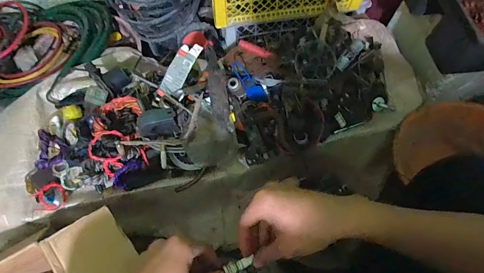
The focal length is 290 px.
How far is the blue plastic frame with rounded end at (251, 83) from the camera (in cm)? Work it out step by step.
Edge pixels: (232, 68), (267, 100)
Physical span ~ 10.8 cm
Apparent span = sqrt((267 - 232)**2 + (100 - 68)**2) = 47 px
Depth = focal length * physical span / apparent span = 290 * 10.8 / 47 = 66.6 cm
